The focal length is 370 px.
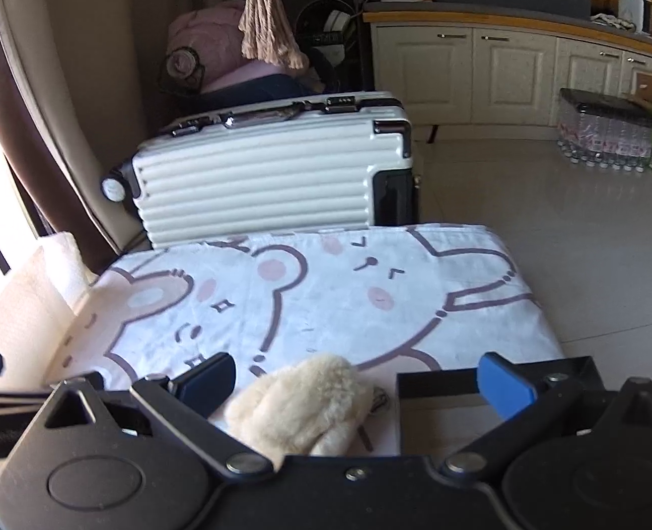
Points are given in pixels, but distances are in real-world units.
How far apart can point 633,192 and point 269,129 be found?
1.220 m

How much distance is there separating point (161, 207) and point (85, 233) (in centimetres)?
17.7

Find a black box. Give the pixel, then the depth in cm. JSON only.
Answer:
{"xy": [453, 397], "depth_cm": 34.9}

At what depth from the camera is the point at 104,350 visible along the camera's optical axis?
486mm

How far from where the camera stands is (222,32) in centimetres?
70.0

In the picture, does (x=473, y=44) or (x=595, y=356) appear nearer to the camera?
(x=595, y=356)

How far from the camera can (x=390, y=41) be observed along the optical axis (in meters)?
1.140

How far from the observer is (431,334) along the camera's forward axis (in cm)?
43.5

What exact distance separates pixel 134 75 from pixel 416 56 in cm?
94.2

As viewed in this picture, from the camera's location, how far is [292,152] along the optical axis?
1.818ft

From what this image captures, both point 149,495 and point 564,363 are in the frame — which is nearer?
point 149,495

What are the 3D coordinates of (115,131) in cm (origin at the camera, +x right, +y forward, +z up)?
(-43.8, 64.8, 26.8)

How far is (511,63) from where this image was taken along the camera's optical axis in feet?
3.732

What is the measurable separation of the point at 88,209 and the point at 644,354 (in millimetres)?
1083

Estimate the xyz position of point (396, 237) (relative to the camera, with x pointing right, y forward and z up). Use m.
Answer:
(0.111, 0.589, 0.044)

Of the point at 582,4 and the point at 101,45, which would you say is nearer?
the point at 101,45

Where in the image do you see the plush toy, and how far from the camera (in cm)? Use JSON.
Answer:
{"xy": [302, 410], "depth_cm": 30.8}

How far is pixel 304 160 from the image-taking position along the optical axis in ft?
1.844

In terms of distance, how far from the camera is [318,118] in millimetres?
567
